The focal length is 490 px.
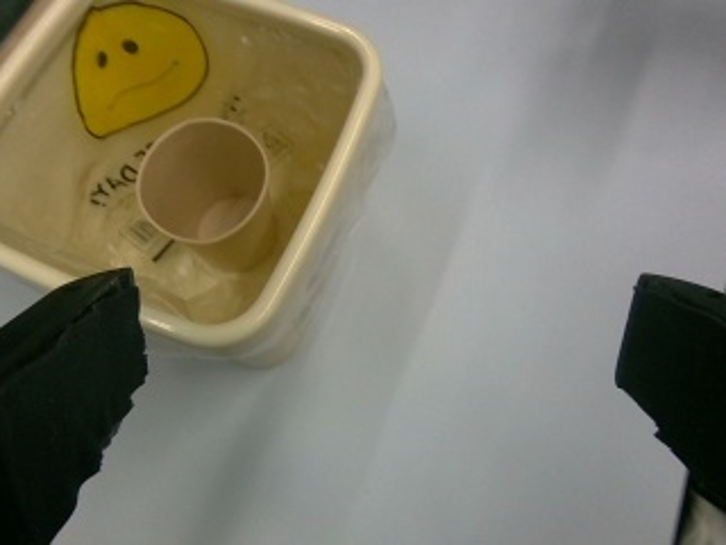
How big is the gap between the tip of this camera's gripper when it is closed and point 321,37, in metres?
0.161

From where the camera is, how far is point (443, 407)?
1.046ft

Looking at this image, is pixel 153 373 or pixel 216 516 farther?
pixel 153 373

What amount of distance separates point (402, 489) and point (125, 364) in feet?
0.847

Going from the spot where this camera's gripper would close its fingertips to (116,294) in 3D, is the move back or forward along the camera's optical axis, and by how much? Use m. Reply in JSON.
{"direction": "back", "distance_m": 0.033}

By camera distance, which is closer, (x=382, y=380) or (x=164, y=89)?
(x=164, y=89)

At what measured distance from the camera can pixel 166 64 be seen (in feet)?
0.879

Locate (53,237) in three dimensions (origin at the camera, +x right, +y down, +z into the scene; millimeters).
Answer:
(-175, -20, 266)

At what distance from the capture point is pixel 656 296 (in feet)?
0.279

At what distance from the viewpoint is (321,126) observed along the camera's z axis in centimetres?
28.5

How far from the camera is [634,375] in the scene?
9.1 centimetres

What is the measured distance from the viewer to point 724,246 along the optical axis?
1.175ft

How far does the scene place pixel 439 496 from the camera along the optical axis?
11.93 inches

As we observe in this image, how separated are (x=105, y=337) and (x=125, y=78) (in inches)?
9.56

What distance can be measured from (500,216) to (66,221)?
0.282 m

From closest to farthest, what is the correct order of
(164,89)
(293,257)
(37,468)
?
(37,468), (293,257), (164,89)

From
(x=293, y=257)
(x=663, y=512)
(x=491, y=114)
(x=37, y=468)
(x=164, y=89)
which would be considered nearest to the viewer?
(x=37, y=468)

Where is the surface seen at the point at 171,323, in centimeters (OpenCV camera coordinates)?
(-7.1, 1.9, 17.7)

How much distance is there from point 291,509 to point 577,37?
0.413m

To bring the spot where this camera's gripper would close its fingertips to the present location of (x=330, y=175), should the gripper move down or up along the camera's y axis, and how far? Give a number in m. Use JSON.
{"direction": "up", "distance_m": 0.047}

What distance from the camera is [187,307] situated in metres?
0.327

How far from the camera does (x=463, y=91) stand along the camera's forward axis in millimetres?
388

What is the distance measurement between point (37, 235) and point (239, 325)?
0.153m

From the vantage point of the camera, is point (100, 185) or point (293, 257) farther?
point (100, 185)

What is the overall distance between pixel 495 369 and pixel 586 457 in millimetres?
75

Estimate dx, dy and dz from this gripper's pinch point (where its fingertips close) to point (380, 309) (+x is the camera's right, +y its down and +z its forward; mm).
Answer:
(8, 18, 222)

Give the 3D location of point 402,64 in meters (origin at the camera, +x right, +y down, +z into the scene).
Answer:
(0.031, -0.165, 0.394)
